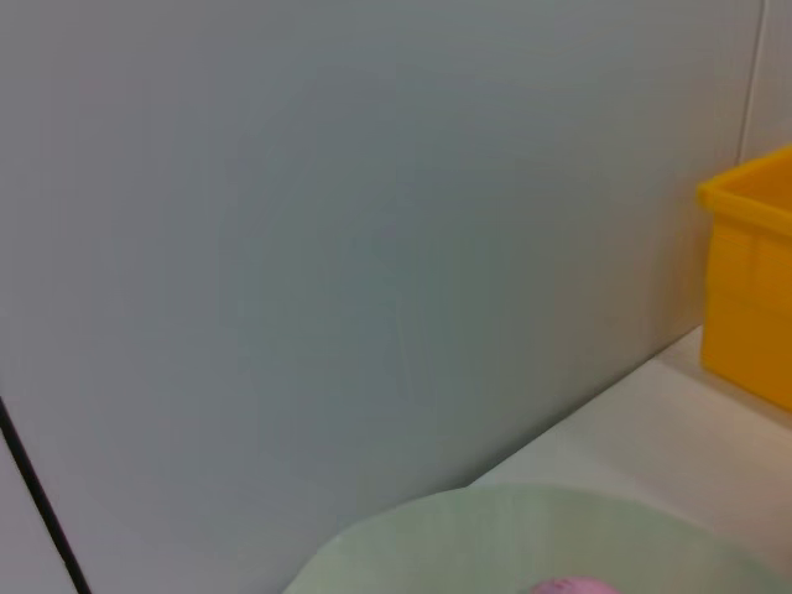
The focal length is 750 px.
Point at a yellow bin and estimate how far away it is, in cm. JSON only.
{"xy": [746, 349], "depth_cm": 41.5}
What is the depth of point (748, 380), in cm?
42.5
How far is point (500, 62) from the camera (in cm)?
29.8
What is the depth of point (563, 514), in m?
0.298
